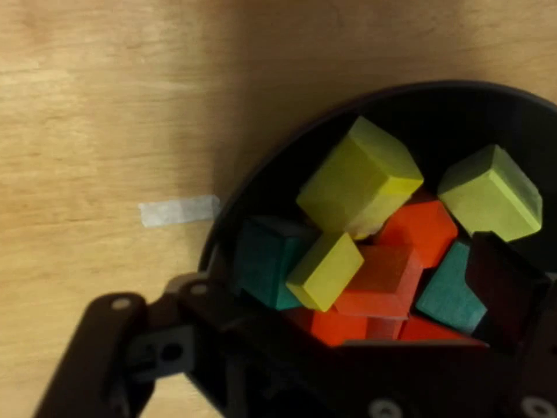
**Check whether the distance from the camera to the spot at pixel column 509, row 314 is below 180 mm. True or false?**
True.

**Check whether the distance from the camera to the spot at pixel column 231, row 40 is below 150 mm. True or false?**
False.

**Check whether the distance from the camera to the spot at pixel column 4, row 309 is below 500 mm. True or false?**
True.

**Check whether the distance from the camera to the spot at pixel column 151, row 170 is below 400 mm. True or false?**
True.

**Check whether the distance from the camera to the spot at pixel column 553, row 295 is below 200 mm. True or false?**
True.

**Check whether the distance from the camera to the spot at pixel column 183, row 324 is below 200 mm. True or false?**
True.

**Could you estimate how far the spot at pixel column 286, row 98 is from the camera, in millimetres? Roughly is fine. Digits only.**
197

